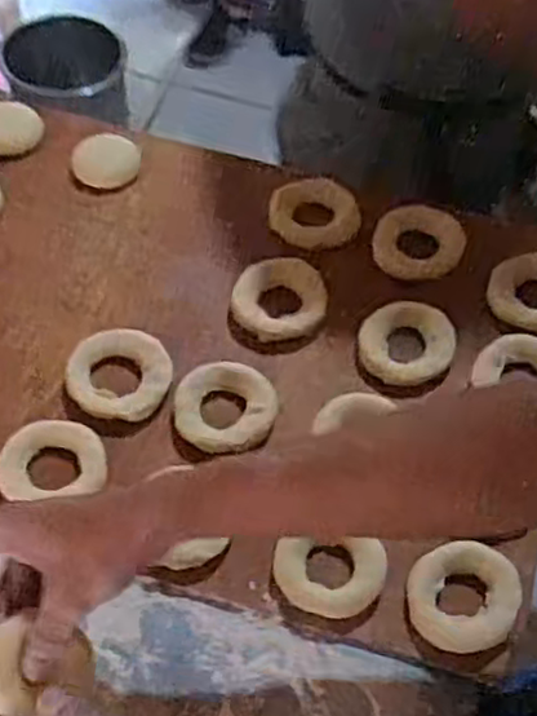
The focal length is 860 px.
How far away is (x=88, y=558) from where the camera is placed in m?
0.478

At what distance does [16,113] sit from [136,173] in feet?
0.429

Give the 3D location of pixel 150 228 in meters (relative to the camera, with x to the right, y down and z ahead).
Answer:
(-0.108, -0.111, 0.830)

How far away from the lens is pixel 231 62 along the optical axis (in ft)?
9.201

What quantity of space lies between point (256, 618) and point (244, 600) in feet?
0.050

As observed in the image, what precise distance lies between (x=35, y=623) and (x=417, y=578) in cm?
26.1

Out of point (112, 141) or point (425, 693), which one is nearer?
point (425, 693)

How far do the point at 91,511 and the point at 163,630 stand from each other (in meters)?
0.137

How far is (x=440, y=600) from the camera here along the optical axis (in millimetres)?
589

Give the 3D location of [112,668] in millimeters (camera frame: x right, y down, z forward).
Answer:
(-105, 209, 554)

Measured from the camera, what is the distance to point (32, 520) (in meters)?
0.488

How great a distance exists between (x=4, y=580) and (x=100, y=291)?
0.351 meters

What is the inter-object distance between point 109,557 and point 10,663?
8.5cm

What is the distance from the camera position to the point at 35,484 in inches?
24.93

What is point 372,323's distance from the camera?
739 mm

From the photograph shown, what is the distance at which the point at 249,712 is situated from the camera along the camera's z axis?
537mm

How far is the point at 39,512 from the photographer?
1.604 ft

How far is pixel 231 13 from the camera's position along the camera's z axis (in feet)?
8.967

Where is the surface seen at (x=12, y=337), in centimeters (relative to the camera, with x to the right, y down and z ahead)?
(-21.8, -1.2, 75.6)
